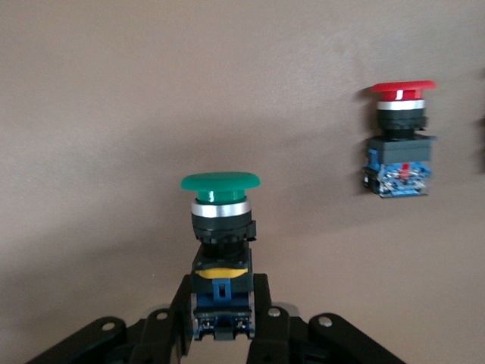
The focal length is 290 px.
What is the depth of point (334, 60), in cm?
21.2
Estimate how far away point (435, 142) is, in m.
0.22
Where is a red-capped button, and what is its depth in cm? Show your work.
Position in the image: (395, 91)
Edges: (403, 82), (404, 100)
Apparent size = sqrt((404 - 403)^2 + (100 - 82)^2) = 18 px
Actual size ≈ 1.2 cm
Distance from the camera = focal length * actual size / apparent size = 290 * 1.2 / 18 = 19.3 cm
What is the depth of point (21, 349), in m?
0.28
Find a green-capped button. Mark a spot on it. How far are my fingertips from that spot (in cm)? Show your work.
Where the fingertips would meet: pixel (225, 290), depth ≈ 16.4 cm
Green-capped button: pixel (217, 187), depth ≈ 13.1 cm
Ahead = object depth - fingertip depth = 13.1 - 16.4 = -3.3 cm
Right of the fingertips ≈ -0.1 cm
Down from the fingertips ≈ -5.8 cm
Straight-line distance = sqrt(ahead^2 + right^2 + down^2) = sqrt((-3.3)^2 + (-0.1)^2 + (-5.8)^2) = 6.7 cm
